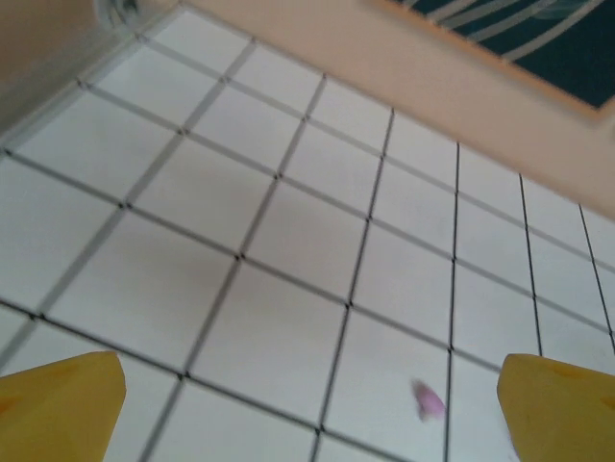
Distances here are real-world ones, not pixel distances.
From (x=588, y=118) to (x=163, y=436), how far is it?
548 millimetres

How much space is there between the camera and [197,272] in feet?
0.958

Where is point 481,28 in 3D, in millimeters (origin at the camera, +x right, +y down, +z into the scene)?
(193, -223, 411)

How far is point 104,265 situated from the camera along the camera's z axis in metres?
0.272

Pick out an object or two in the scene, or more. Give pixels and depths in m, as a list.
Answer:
- purple earbud [428,399]: 0.293 m

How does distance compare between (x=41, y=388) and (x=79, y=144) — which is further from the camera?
(x=79, y=144)

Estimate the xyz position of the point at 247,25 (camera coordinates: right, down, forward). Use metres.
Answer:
(-0.073, -0.261, 0.475)

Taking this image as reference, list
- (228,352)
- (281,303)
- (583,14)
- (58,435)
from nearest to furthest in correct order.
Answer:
(58,435) < (228,352) < (281,303) < (583,14)

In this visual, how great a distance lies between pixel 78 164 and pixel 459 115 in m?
0.438

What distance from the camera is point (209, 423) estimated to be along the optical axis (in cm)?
24.0

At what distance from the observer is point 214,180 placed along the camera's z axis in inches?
13.57

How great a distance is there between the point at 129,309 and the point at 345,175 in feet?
0.807

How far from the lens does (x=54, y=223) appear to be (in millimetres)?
275

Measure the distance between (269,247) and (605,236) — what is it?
47.9cm

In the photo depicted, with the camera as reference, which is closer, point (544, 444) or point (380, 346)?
point (544, 444)

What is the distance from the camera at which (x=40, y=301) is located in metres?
0.245

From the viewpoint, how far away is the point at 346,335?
306mm

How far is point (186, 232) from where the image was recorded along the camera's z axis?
0.307m
